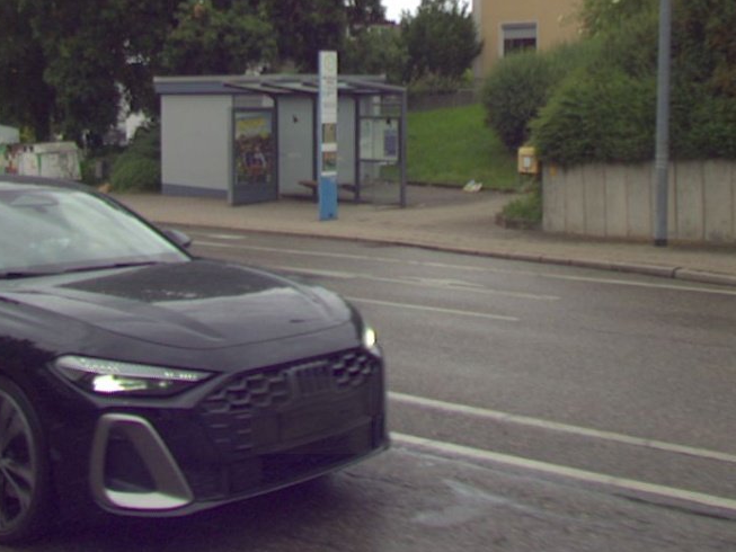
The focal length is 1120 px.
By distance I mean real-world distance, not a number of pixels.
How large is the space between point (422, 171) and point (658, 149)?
15.2 m

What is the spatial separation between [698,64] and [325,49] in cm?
2038

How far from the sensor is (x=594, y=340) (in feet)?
33.5

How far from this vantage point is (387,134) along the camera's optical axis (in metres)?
25.0

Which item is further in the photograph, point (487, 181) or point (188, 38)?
point (188, 38)

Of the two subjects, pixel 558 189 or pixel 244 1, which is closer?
pixel 558 189

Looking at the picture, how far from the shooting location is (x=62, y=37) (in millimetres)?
38002

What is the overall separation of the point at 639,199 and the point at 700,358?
29.6 feet

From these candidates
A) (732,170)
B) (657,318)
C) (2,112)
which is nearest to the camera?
(657,318)

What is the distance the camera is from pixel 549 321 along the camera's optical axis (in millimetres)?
11536

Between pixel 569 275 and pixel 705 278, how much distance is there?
6.54 feet

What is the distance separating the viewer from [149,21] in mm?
35900

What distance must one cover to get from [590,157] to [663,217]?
87.8 inches

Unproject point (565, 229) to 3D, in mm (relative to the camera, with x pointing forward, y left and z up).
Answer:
(19374, -3319, 795)

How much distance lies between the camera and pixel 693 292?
565 inches

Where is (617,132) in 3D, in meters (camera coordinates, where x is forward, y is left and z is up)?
(17.89, -3.92, 2.22)

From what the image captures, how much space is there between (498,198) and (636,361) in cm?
1901

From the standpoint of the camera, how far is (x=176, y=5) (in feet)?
118

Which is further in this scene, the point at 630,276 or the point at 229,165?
the point at 229,165

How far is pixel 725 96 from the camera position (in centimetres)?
1647

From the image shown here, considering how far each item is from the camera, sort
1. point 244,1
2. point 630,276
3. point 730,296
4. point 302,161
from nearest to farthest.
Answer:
1. point 730,296
2. point 630,276
3. point 302,161
4. point 244,1

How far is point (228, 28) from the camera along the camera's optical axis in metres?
34.4

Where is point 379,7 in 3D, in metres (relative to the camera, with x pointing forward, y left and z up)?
(35.64, -0.35, 8.41)
